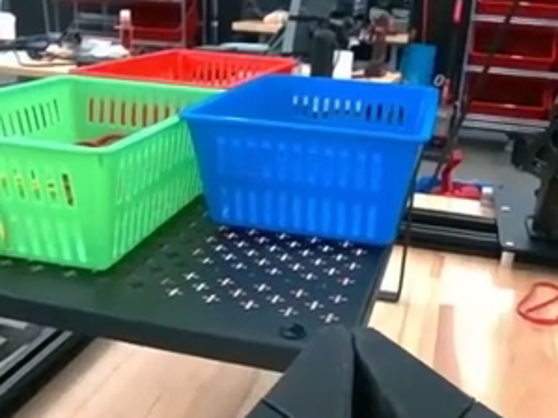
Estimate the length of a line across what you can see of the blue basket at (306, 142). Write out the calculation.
Actual size ≈ 9.8 cm
Edge pixels: (195, 149), (415, 166)
Size in the image = √((415 − 195)² + (166 − 149)²) = 221 px
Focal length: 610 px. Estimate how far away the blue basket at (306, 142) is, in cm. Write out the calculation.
Depth = focal length × actual size / size in the image = 610 × 9.8 / 221 = 27.0 cm
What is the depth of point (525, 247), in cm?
59.6
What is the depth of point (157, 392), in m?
0.40
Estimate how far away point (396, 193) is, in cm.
26.8
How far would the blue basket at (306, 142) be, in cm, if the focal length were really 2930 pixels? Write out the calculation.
Depth = focal length × actual size / size in the image = 2930 × 9.8 / 221 = 129.9 cm
